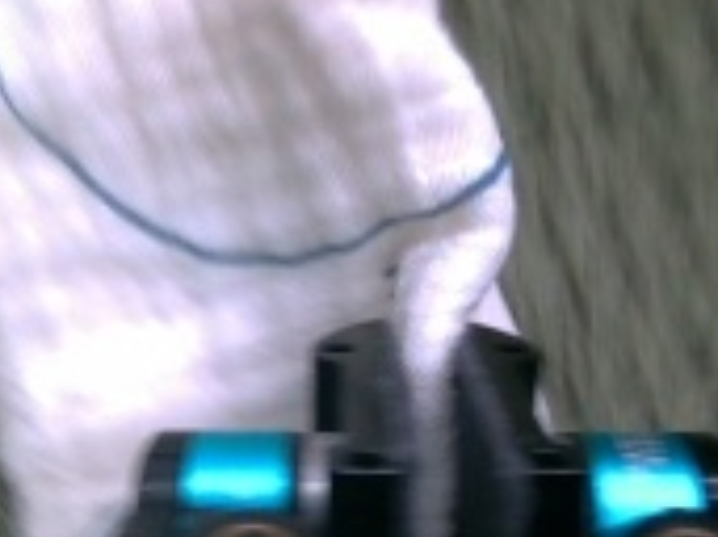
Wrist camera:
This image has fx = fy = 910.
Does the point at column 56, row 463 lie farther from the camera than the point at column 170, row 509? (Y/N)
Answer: Y
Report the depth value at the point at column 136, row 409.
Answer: 11.1 cm
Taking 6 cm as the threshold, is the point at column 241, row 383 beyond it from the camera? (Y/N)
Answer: Y
